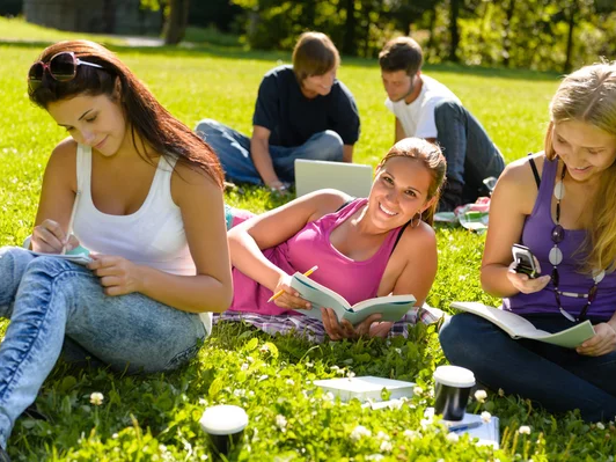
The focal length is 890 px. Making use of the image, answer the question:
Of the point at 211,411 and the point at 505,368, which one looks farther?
the point at 505,368

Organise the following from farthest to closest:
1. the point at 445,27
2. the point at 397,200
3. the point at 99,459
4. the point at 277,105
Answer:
1. the point at 445,27
2. the point at 277,105
3. the point at 397,200
4. the point at 99,459

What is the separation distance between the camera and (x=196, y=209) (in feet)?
10.0

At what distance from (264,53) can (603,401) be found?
2323 cm

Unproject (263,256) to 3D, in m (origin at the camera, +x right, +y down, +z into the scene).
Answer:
(-0.20, 0.11, 3.90)

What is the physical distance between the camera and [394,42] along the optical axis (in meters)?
6.47

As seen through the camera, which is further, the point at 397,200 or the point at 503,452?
the point at 397,200

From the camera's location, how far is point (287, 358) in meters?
3.52

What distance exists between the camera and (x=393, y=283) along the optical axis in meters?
3.87

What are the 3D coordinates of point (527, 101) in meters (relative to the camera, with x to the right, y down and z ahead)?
(3.75, -2.22, 15.16)

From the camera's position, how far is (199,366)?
10.8 ft

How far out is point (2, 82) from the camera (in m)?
11.3

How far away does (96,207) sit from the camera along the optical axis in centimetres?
318

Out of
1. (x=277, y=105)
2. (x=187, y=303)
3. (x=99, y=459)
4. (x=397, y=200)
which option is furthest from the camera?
(x=277, y=105)

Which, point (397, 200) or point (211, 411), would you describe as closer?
point (211, 411)

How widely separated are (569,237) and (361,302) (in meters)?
0.84

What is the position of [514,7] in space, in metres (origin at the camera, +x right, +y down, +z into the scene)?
(7.84, -8.48, 33.65)

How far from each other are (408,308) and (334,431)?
96 centimetres

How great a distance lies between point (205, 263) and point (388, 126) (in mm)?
7636

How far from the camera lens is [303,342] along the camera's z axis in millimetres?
3717

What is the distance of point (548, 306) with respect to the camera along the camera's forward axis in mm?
3488

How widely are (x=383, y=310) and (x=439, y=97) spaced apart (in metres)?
3.05

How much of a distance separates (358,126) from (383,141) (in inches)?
89.2
